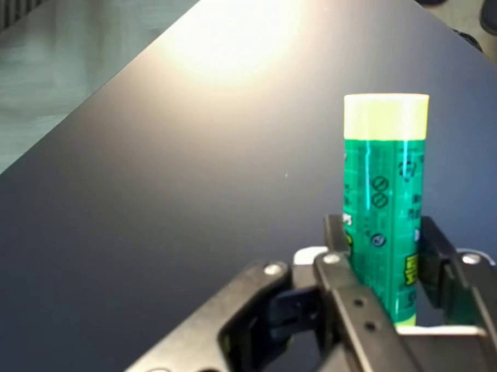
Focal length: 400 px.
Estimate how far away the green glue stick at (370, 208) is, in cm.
14.9
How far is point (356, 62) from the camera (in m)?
0.409
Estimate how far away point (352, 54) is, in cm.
41.1
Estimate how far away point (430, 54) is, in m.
0.407
